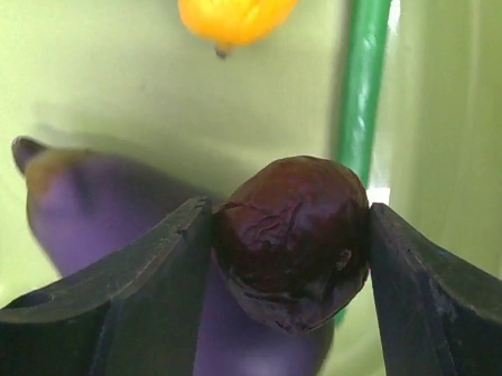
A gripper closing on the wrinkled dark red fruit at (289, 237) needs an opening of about 5 cm.
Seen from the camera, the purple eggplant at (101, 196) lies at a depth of 17 cm.
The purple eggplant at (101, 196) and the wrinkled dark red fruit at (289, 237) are 8 cm apart.
